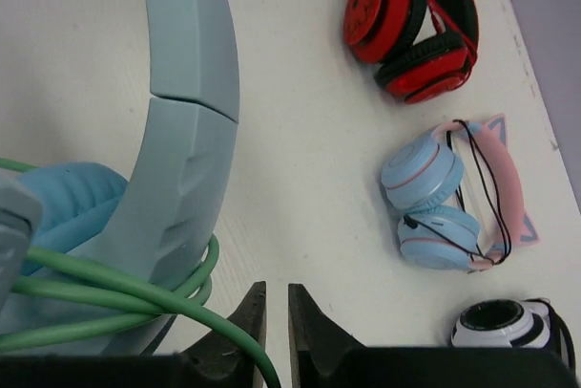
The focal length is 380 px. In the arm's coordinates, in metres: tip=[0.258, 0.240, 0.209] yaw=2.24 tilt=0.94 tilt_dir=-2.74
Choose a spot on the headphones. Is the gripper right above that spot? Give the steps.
Headphones: at (431, 67)
Going straight down, the gripper lands at: (197, 268)
Gap right in the image ~ 0.216 m
Gap up in the image ~ 0.195 m
Image right, in the arm's axes = (cos(yaw), sin(yaw)) = (cos(2.24), sin(2.24)) = (-0.620, 0.784)
Image up, in the arm's axes = (-sin(yaw), cos(yaw)) = (-0.784, -0.620)
Move = gap right * image right + gap up * image up = 0.216 * (-0.620, 0.784) + 0.195 * (-0.784, -0.620) = (-0.287, 0.048) m
New position = tip + move = (0.258, 0.240) + (-0.287, 0.048) = (-0.029, 0.288) m
Length of the move = sqrt((-0.287)**2 + 0.048**2) = 0.291 m
Lined up (within 0.02 m)? 0.291 >= 0.02, so no
